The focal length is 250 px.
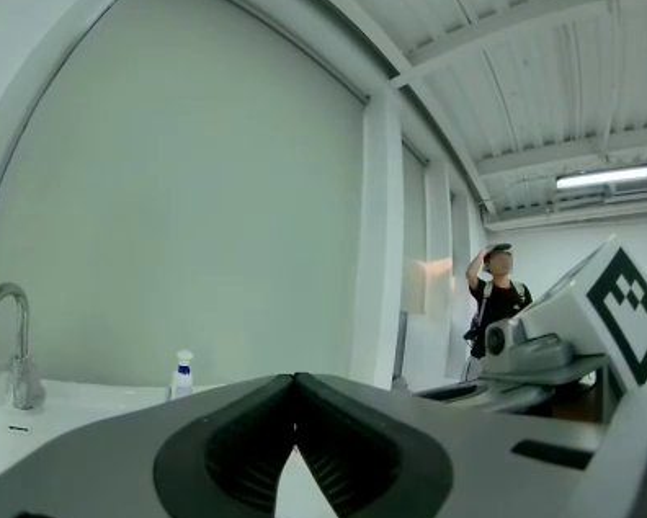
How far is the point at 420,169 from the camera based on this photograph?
6.913 feet

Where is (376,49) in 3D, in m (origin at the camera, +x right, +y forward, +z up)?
(0.389, 1.354, 1.382)

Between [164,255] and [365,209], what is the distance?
106.4 cm

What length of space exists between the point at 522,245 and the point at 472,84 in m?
2.423

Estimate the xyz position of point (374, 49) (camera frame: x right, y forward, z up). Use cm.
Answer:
(37.9, 135.6, 138.4)

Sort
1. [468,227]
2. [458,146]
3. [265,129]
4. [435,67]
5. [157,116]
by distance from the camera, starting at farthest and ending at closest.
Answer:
[468,227] > [458,146] > [435,67] > [265,129] > [157,116]

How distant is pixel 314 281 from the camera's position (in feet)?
3.624

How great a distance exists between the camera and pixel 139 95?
0.586 meters

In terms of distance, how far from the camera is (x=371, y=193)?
1387 mm

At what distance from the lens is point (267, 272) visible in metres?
0.924

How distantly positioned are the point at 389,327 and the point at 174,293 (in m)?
1.024

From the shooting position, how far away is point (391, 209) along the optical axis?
1331 millimetres

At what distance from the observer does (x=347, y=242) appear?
4.219ft

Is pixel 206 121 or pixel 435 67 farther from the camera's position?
pixel 435 67

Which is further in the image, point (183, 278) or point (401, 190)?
point (401, 190)

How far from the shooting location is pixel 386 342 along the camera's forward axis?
122.7cm

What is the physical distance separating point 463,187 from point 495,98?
104.0 cm

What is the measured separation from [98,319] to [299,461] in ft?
2.038

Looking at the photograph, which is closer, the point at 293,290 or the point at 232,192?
the point at 232,192

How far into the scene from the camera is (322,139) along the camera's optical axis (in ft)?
3.961

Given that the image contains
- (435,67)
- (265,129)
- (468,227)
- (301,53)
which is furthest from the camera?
(468,227)

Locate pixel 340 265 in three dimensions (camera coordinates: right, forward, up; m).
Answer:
(0.087, 1.240, -0.032)

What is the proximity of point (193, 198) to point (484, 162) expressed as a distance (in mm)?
2879
